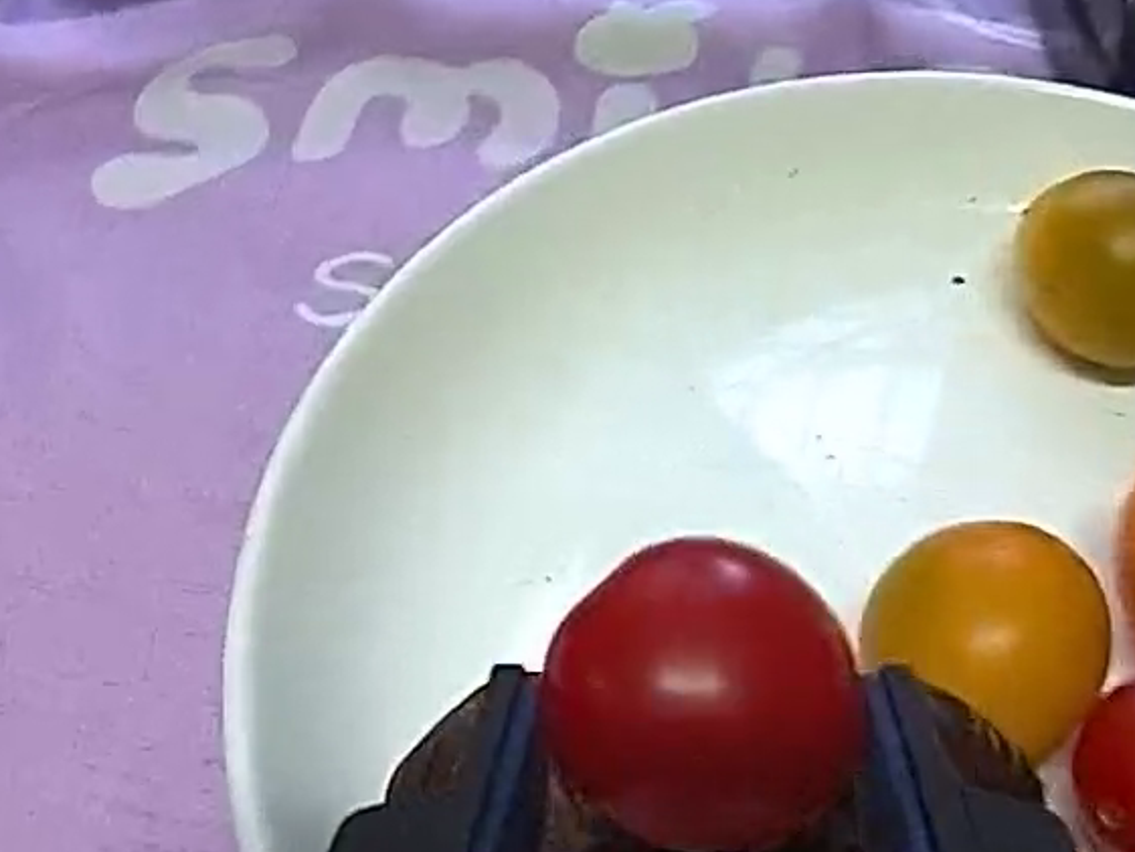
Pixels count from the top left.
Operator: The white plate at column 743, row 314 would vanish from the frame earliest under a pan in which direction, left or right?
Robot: left
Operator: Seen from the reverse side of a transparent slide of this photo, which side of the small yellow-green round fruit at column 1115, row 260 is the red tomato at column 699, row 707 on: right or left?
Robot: right
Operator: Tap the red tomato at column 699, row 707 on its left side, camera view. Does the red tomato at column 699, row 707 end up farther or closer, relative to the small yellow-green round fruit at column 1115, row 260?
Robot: closer
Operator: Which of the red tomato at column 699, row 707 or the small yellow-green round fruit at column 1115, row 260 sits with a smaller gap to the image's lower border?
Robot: the red tomato
